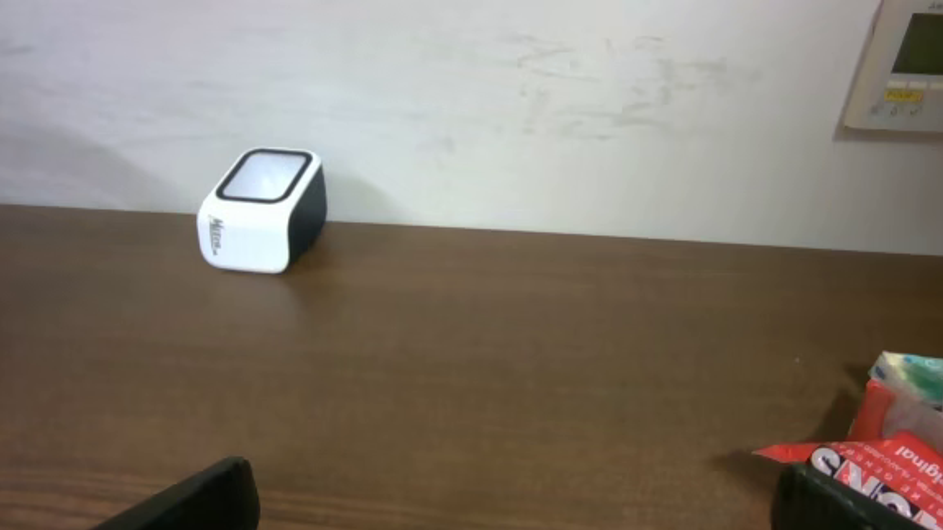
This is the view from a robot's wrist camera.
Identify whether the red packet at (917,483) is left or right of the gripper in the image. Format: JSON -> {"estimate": "right"}
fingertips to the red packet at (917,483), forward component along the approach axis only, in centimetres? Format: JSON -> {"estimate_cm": 12.7}
